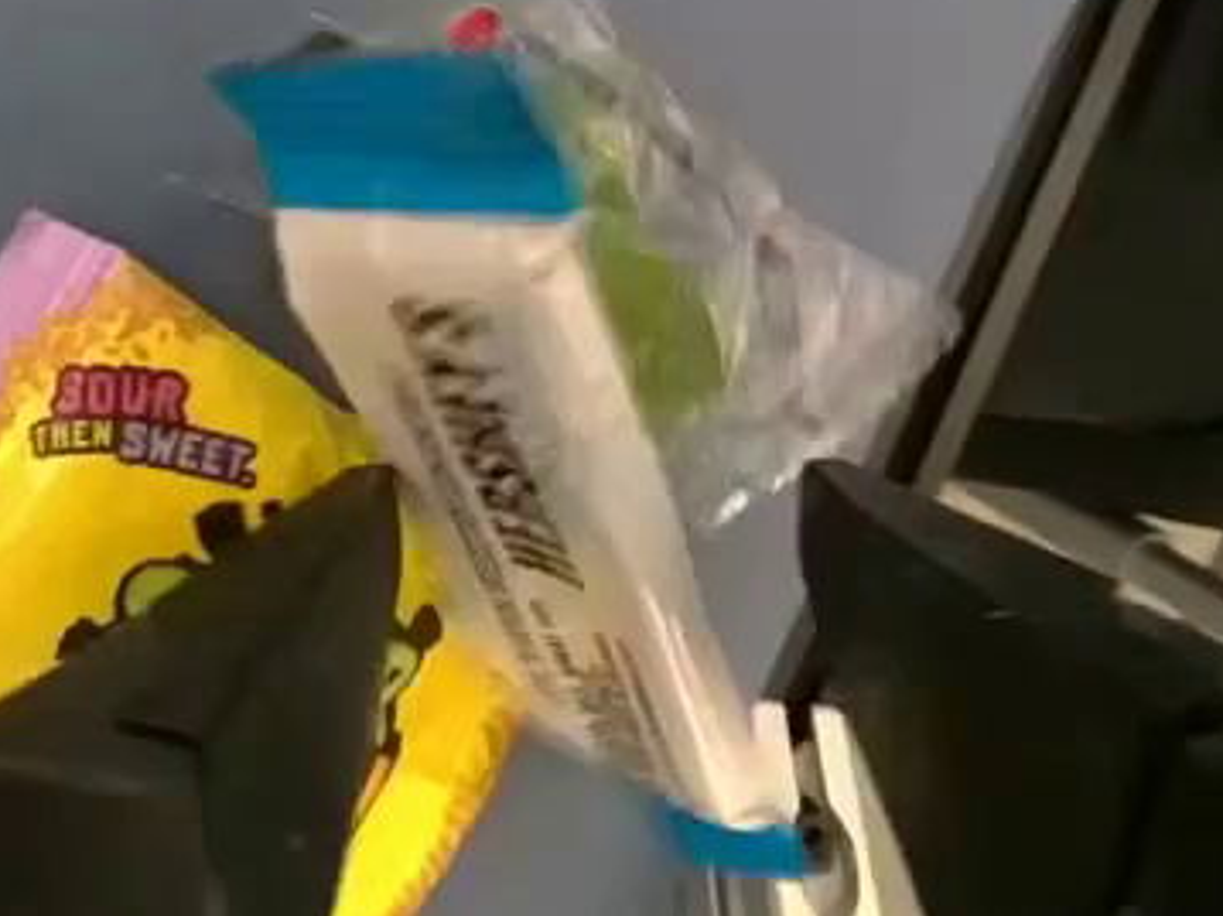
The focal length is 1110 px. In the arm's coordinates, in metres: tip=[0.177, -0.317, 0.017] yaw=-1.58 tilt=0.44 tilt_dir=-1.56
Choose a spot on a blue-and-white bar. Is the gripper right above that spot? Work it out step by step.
Blue-and-white bar: at (527, 442)
Where the gripper would land: (586, 522)
Offset right in the picture: about -0.014 m
Offset up in the picture: about 0.018 m
Picture right, in the arm's axes = (cos(yaw), sin(yaw)) = (cos(-1.58), sin(-1.58)) = (-0.009, -1.000)
Picture up, in the arm's axes = (-sin(yaw), cos(yaw)) = (1.000, -0.009)
Move = offset right * picture right + offset up * picture up = -0.014 * (-0.009, -1.000) + 0.018 * (1.000, -0.009) = (0.018, 0.014) m
Target = tip + move = (0.177, -0.317) + (0.018, 0.014) = (0.195, -0.303) m
Distance to move = sqrt(0.018^2 + 0.014^2) = 0.023 m
Lined up (within 0.02 m)? 0.023 >= 0.02, so no
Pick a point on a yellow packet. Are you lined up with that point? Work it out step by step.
Yellow packet: at (32, 555)
Where the gripper would land: (586, 522)
Offset right in the picture: about -0.050 m
Offset up in the picture: about 0.008 m, ignoring height (the point only appears below the landing spot because of the viewpoint)
Picture right, in the arm's axes = (cos(yaw), sin(yaw)) = (cos(-1.58), sin(-1.58)) = (-0.009, -1.000)
Picture up, in the arm's axes = (-sin(yaw), cos(yaw)) = (1.000, -0.009)
Move = offset right * picture right + offset up * picture up = -0.050 * (-0.009, -1.000) + 0.008 * (1.000, -0.009) = (0.008, 0.050) m
Target = tip + move = (0.177, -0.317) + (0.008, 0.050) = (0.185, -0.267) m
Distance to move = sqrt(0.008^2 + 0.050^2) = 0.051 m
Lined up (within 0.02 m)? 0.051 >= 0.02, so no
